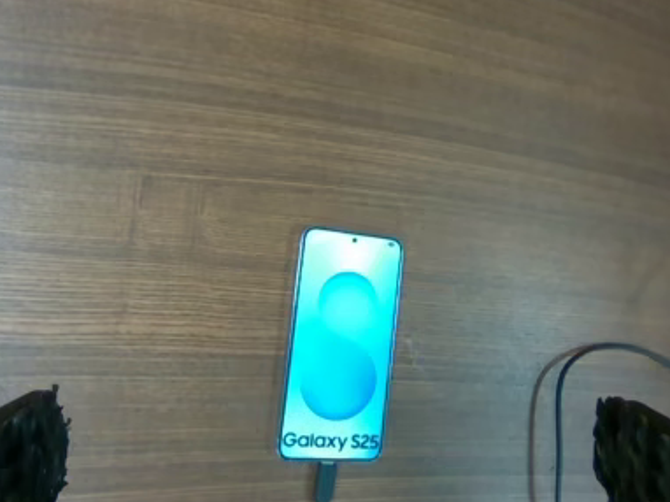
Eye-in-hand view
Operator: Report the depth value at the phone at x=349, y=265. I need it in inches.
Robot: It's about 14.6 inches away.
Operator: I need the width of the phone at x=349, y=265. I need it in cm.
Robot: Around 6.8 centimetres across.
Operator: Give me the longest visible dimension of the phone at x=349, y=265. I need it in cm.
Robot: Looks like 14.4 centimetres.
